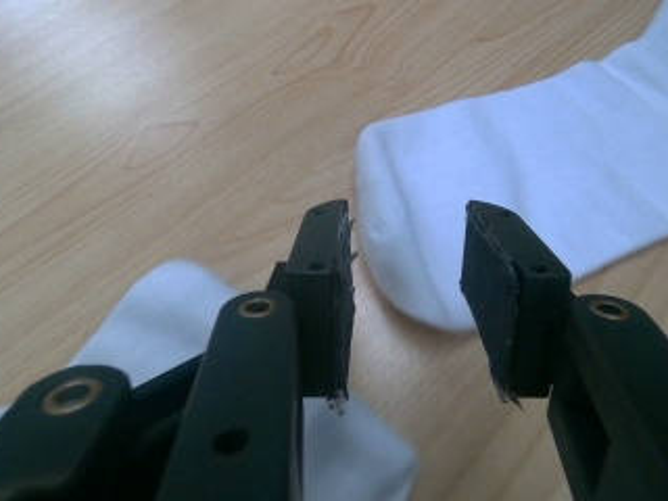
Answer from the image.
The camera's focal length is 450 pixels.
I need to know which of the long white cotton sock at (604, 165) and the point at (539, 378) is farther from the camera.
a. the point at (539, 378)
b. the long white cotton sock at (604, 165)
b.
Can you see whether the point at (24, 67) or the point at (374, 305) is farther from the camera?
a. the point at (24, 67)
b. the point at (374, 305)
a.
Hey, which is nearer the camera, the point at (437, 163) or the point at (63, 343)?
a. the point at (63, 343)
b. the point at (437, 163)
a.
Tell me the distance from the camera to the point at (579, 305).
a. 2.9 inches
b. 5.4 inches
a.
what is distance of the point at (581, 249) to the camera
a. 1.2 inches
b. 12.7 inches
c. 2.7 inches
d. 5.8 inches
d.
